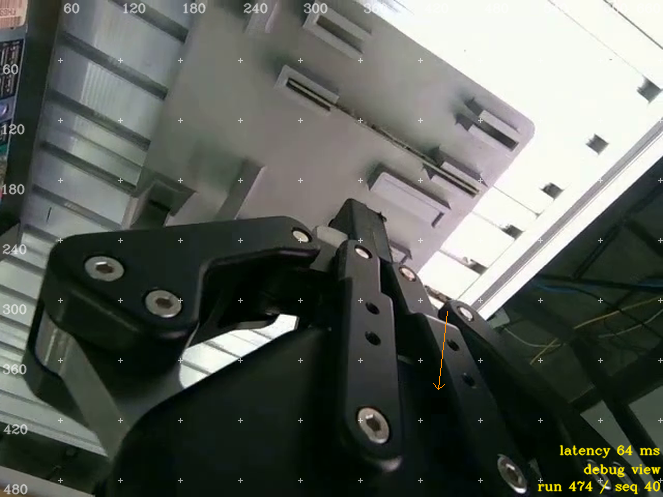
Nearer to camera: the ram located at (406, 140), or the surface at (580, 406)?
ram located at (406, 140)
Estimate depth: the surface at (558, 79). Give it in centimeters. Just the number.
25.2
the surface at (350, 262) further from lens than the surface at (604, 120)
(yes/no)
No
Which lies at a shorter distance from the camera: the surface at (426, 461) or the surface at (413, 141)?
surface at (426, 461)
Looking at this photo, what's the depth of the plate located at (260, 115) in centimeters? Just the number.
26.5
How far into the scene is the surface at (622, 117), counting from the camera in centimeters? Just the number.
26.2
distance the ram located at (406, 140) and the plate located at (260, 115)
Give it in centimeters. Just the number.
9.6
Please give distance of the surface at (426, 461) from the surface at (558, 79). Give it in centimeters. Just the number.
26.2
